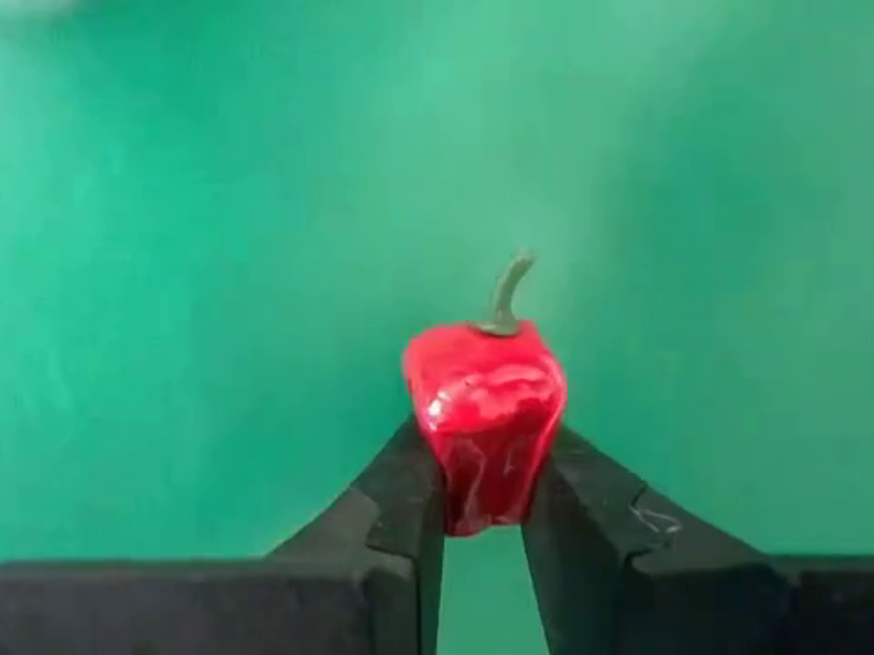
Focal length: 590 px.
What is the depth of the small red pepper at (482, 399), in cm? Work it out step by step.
Real span ≈ 2.3 cm
Opposite edges: (417, 417), (563, 377)
Span in pixels = √((563 - 417)² + (417 - 377)²) = 151 px
Distance from the camera = focal length · real span / span in pixels = 590 · 2.3 / 151 = 9.0 cm
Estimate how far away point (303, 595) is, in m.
0.035
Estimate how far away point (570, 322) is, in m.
0.146
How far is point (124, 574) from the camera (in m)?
0.035
